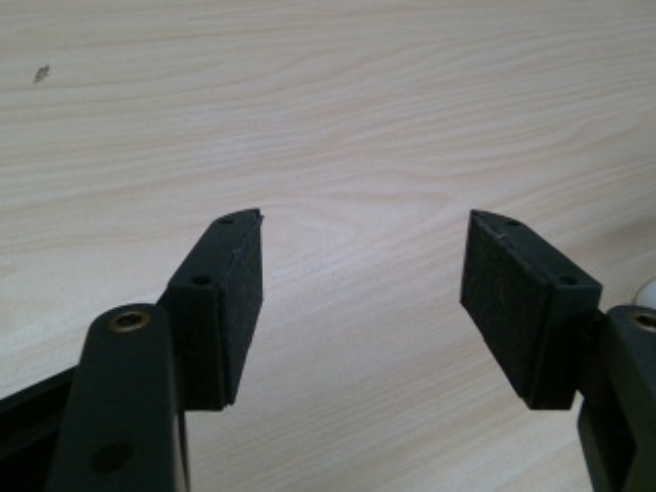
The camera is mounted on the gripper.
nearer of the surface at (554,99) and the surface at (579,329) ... the surface at (579,329)
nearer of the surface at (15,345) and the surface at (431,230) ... the surface at (15,345)
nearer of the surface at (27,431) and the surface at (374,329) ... the surface at (27,431)
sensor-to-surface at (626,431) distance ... 67 millimetres
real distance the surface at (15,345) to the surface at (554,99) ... 353 millimetres
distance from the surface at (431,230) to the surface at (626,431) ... 172 millimetres
